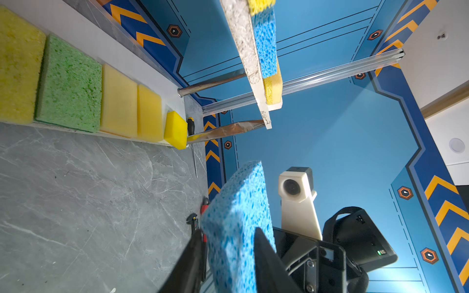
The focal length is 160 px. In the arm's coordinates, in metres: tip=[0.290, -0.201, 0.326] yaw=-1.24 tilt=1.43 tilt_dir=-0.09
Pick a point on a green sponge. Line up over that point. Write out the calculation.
Green sponge: pixel (69, 98)
Going straight down, the gripper lands at: (227, 238)
Error right in the picture ≈ -0.033 m
Error up in the picture ≈ 0.175 m
Picture right, in the arm's axes = (cos(yaw), sin(yaw)) = (cos(-1.24), sin(-1.24)) = (0.325, -0.946)
Picture up, in the arm's axes = (-sin(yaw), cos(yaw)) = (0.946, 0.325)
Move = error right × picture right + error up × picture up = -0.033 × (0.325, -0.946) + 0.175 × (0.946, 0.325) = (0.155, 0.088) m
Goal = tip + move = (0.290, -0.201) + (0.155, 0.088) = (0.445, -0.113) m
Distance to move = √(0.155² + 0.088²) = 0.178 m
Lined up to begin with (within 0.02 m)? 0.178 ≥ 0.02, so no
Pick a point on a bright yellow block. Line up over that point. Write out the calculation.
Bright yellow block: pixel (119, 87)
Going straight down, the gripper lands at: (227, 238)
Error right in the picture ≈ 0.010 m, after correcting for the viewing angle (in raw pixels, the point is left of the landing spot)
Error up in the picture ≈ 0.258 m
Picture right, in the arm's axes = (cos(yaw), sin(yaw)) = (cos(-1.24), sin(-1.24)) = (0.325, -0.946)
Picture up, in the arm's axes = (-sin(yaw), cos(yaw)) = (0.946, 0.325)
Move = error right × picture right + error up × picture up = 0.010 × (0.325, -0.946) + 0.258 × (0.946, 0.325) = (0.247, 0.074) m
Goal = tip + move = (0.290, -0.201) + (0.247, 0.074) = (0.537, -0.127) m
Distance to move = √(0.247² + 0.074²) = 0.258 m
Lined up to begin with (within 0.02 m)? 0.258 ≥ 0.02, so no
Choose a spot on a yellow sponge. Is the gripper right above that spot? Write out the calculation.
Yellow sponge: pixel (176, 125)
Going straight down, the gripper lands at: (227, 238)
Error right in the picture ≈ 0.174 m, after correcting for the viewing angle (in raw pixels, the point is left of the landing spot)
Error up in the picture ≈ 0.309 m
Picture right, in the arm's axes = (cos(yaw), sin(yaw)) = (cos(-1.24), sin(-1.24)) = (0.325, -0.946)
Picture up, in the arm's axes = (-sin(yaw), cos(yaw)) = (0.946, 0.325)
Move = error right × picture right + error up × picture up = 0.174 × (0.325, -0.946) + 0.309 × (0.946, 0.325) = (0.349, -0.064) m
Goal = tip + move = (0.290, -0.201) + (0.349, -0.064) = (0.639, -0.265) m
Distance to move = √(0.349² + (-0.064)²) = 0.355 m
Lined up (within 0.02 m)? 0.355 ≥ 0.02, so no
